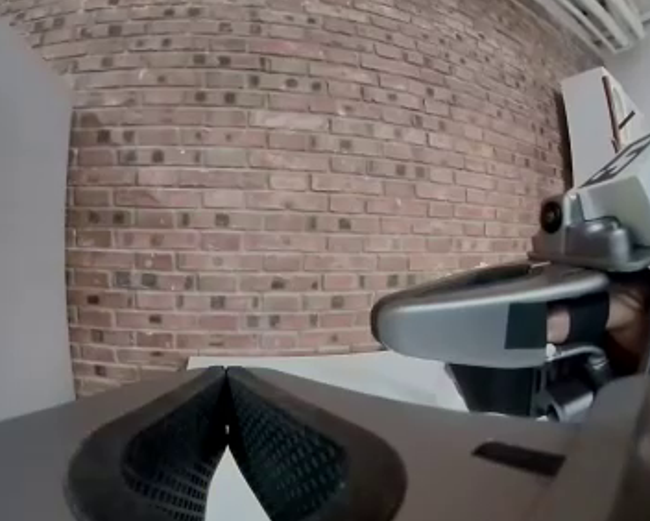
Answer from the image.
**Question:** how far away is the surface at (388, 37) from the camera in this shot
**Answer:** Around 87 cm.

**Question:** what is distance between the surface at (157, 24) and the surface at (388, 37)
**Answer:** About 79 cm apart.

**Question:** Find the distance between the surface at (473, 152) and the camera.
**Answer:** About 106 cm.

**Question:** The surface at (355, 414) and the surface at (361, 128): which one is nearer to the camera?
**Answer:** The closer one is the surface at (355, 414).

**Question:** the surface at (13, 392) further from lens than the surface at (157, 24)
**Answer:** No

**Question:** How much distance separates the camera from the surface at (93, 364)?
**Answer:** I'd say 64 cm.

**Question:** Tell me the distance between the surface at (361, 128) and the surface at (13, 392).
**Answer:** My estimate is 112 cm.

